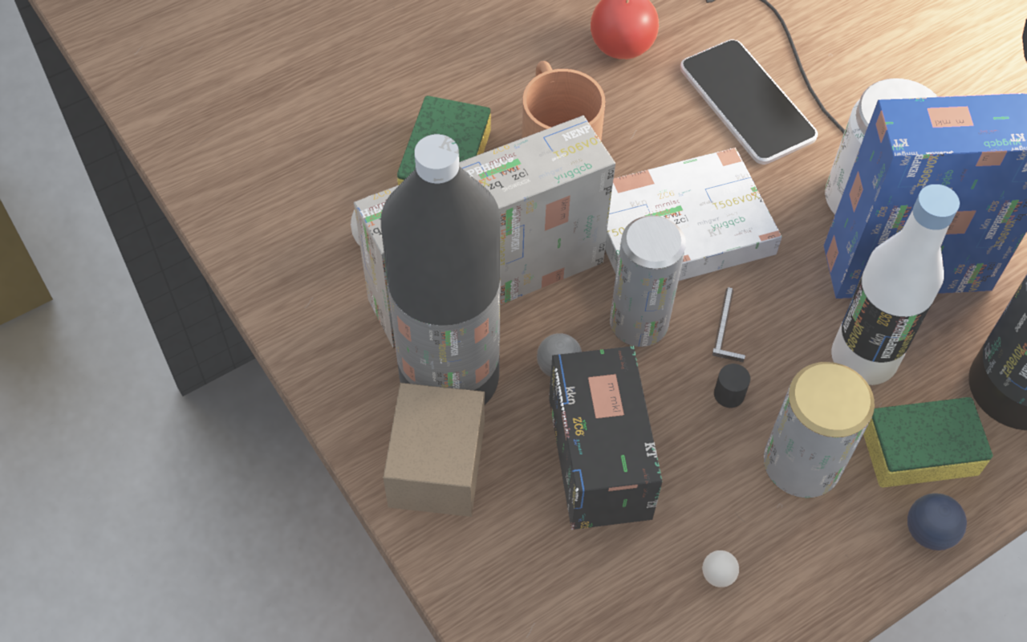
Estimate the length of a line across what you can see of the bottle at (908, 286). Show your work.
Actual span: about 5.9 cm
Endpoints: (866, 265), (934, 299)
Span in the image = sqrt((934 - 866)^2 + (299 - 265)^2) = 76 px
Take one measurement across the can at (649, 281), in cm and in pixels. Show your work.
Actual span: about 5.1 cm
Endpoints: (616, 275), (676, 287)
Span in the image = sqrt((676 - 616)^2 + (287 - 275)^2) = 61 px
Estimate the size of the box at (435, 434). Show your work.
Actual span: about 10.3 cm
Endpoints: (425, 511), (442, 387)
Span in the image = sqrt((442 - 425)^2 + (511 - 387)^2) = 125 px
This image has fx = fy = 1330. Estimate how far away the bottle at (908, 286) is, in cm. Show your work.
Distance from the camera = focal length * actual span / span in the image = 1330 * 5.9 / 76 = 103.3 cm
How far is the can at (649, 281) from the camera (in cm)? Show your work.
Distance from the camera = focal length * actual span / span in the image = 1330 * 5.1 / 61 = 111.2 cm
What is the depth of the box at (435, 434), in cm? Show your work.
Distance from the camera = focal length * actual span / span in the image = 1330 * 10.3 / 125 = 109.6 cm
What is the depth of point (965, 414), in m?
1.12
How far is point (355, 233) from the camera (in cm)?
120.7
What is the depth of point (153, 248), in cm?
189.2
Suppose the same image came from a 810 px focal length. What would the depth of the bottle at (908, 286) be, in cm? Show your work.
Distance from the camera = focal length * actual span / span in the image = 810 * 5.9 / 76 = 62.9 cm
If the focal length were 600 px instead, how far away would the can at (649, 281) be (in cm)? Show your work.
Distance from the camera = focal length * actual span / span in the image = 600 * 5.1 / 61 = 50.2 cm
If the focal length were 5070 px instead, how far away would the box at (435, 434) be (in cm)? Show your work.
Distance from the camera = focal length * actual span / span in the image = 5070 * 10.3 / 125 = 417.8 cm
